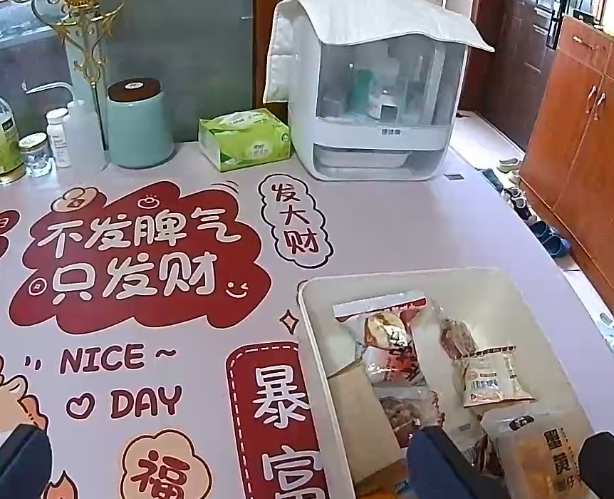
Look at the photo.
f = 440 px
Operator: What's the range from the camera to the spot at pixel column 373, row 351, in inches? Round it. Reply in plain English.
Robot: Looking through the camera, the spot at pixel column 373, row 351 is about 15 inches away.
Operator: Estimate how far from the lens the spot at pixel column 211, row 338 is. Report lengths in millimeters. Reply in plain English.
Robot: The spot at pixel column 211, row 338 is at a depth of 425 millimeters.
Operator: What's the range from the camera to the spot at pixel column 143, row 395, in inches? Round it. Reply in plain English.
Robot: The range from the camera to the spot at pixel column 143, row 395 is 14 inches.
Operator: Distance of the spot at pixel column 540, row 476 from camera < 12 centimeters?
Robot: no
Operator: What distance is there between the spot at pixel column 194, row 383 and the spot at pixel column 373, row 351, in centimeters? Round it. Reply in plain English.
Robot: Measured point to point, the spot at pixel column 194, row 383 and the spot at pixel column 373, row 351 are 17 centimeters apart.
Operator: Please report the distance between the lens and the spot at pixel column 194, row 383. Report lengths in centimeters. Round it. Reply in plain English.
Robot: The depth of the spot at pixel column 194, row 383 is 38 centimeters.
